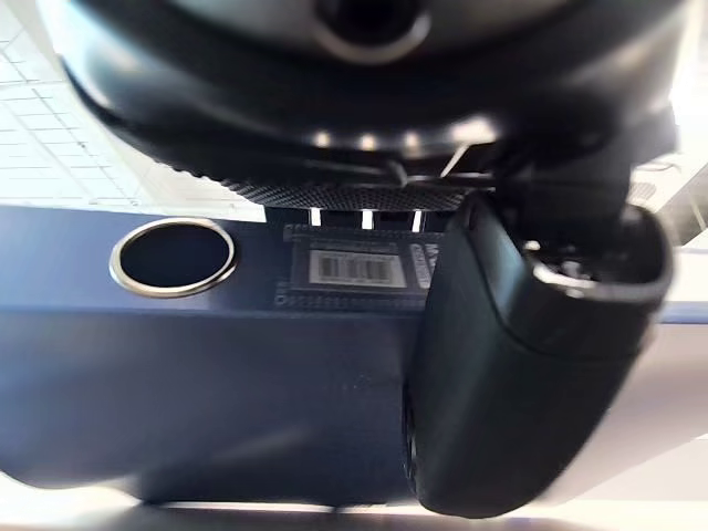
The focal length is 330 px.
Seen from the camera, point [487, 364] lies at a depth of 5 cm.
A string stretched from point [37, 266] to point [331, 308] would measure 8 cm.
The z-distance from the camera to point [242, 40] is 4 cm.
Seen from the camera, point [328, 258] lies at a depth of 9 cm.
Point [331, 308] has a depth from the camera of 8 cm.
